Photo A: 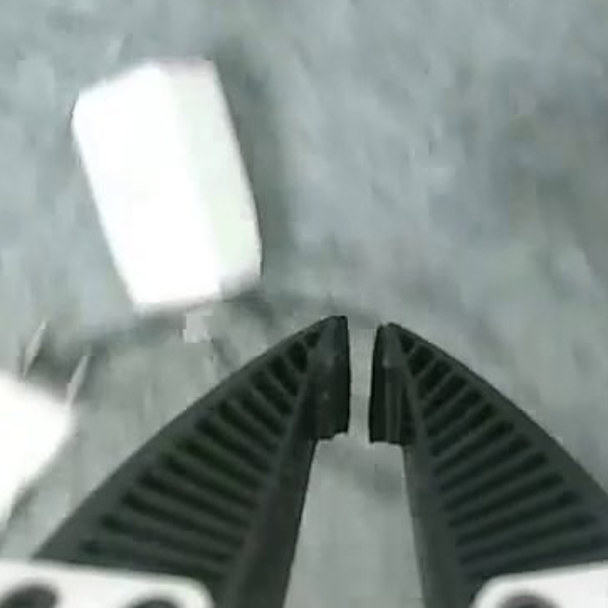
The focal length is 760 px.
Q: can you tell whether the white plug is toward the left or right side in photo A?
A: left
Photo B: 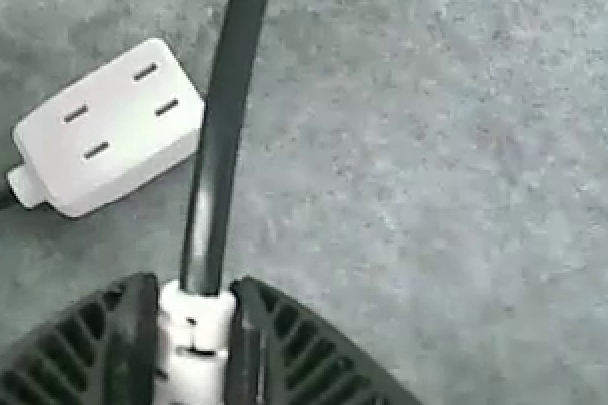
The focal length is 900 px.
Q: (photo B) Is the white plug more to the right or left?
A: left
